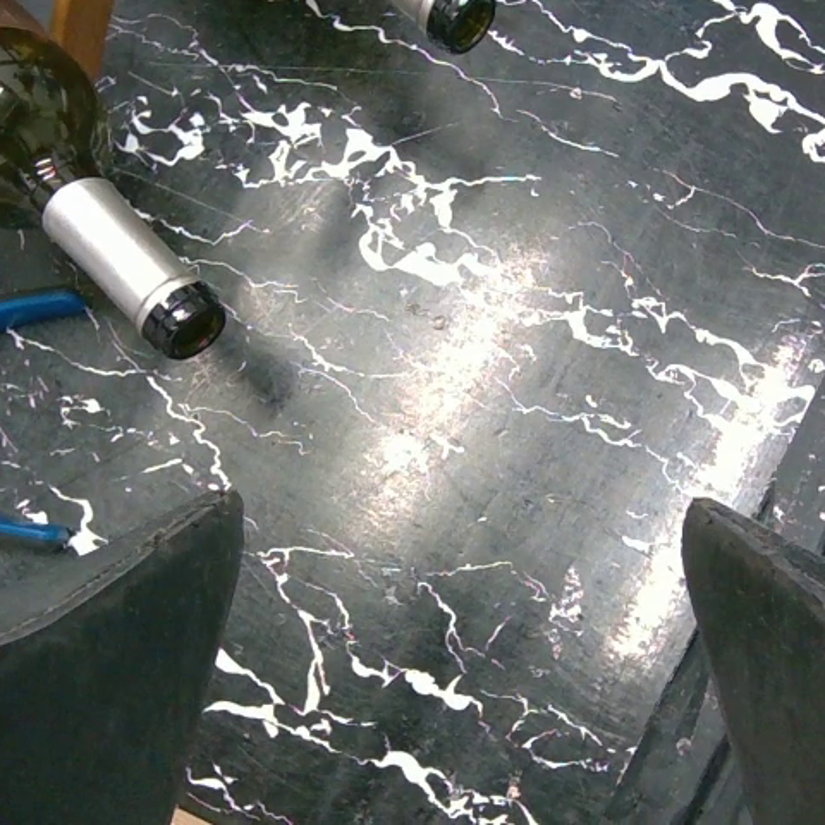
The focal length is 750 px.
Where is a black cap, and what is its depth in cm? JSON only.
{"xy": [183, 325], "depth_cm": 25.5}
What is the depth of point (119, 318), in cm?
34.6
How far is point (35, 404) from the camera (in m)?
0.340
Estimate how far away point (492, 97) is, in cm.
36.1
